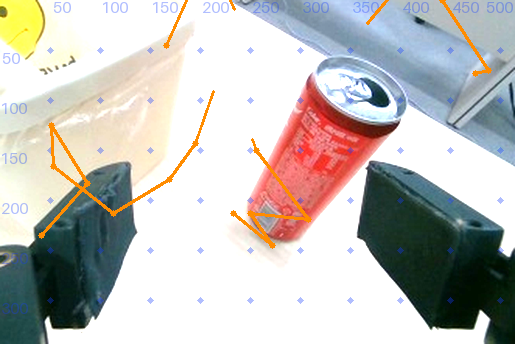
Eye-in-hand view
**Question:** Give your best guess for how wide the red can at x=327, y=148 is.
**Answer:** 53mm

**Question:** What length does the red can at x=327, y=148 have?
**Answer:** 147mm

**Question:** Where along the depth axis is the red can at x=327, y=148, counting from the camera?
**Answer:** 190mm

